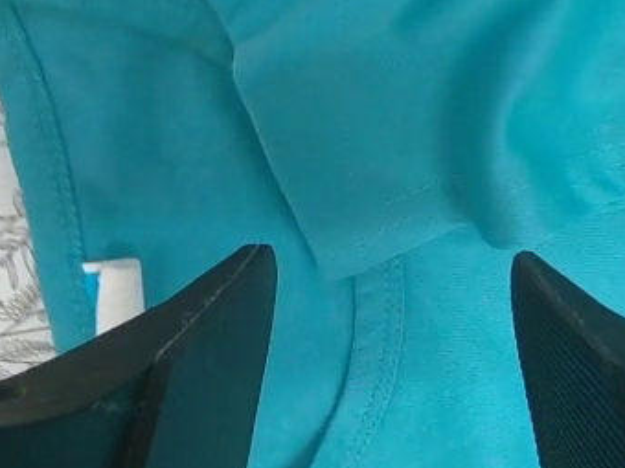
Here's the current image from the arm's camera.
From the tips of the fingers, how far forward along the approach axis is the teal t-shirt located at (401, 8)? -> Approximately 5.1 cm.
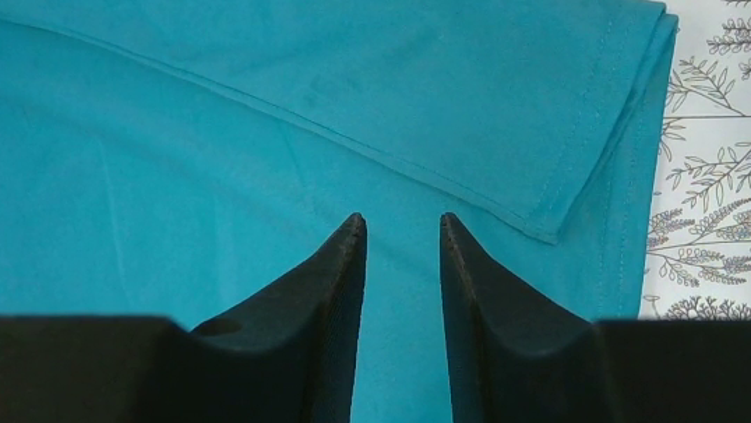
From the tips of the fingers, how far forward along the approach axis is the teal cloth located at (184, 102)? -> Approximately 13.1 cm.
